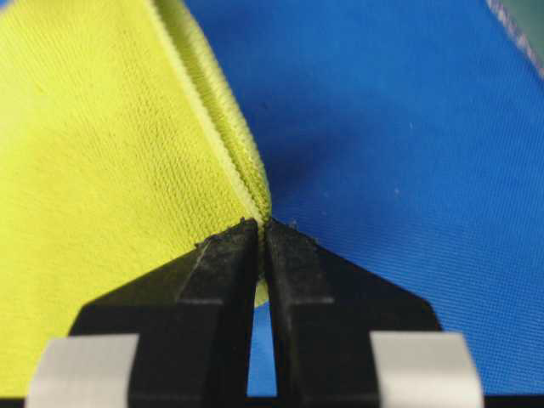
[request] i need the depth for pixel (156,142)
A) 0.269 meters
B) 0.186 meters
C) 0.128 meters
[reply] B
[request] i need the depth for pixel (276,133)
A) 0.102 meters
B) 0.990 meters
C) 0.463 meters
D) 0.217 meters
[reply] D
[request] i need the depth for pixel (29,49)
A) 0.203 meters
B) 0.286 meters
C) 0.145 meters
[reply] A
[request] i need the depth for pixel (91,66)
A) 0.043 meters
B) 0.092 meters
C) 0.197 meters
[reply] C
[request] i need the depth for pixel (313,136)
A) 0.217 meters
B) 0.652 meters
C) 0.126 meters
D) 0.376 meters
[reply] A
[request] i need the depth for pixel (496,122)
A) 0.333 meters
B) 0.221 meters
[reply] B
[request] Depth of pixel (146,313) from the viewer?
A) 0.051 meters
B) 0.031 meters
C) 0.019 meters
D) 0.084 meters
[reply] D
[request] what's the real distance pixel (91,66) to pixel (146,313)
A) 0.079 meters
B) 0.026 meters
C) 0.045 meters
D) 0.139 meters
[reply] D
